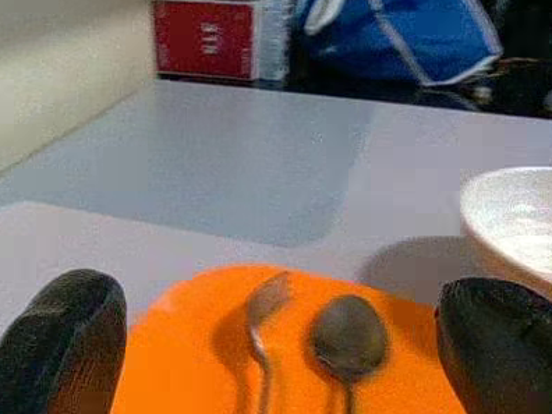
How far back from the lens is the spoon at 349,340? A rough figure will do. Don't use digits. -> Twenty-nine centimetres
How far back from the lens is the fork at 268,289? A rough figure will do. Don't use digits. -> Thirty-two centimetres
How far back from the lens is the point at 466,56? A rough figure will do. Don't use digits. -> Eighty centimetres
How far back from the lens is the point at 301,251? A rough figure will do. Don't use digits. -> Forty centimetres
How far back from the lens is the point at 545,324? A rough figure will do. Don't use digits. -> Eight centimetres
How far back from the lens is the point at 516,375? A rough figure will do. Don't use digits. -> Eight centimetres
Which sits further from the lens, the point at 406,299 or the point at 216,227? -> The point at 216,227
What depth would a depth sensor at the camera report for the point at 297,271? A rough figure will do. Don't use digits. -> Thirty-seven centimetres
